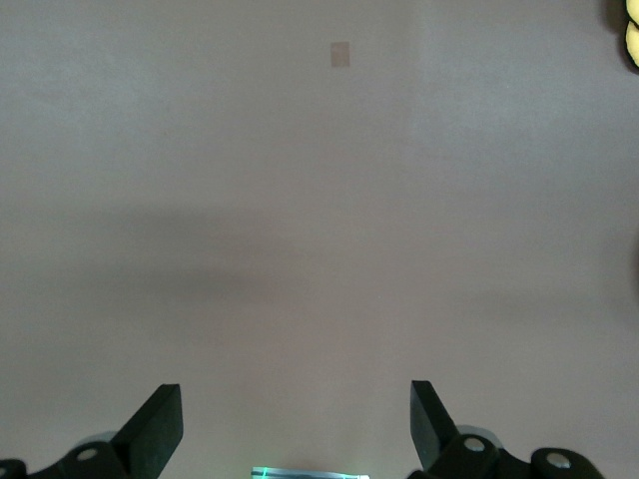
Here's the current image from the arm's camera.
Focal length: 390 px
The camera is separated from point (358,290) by 559 mm.
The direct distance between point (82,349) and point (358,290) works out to 435 mm.
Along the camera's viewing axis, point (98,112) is 509 mm out.
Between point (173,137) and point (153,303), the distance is 244 mm.
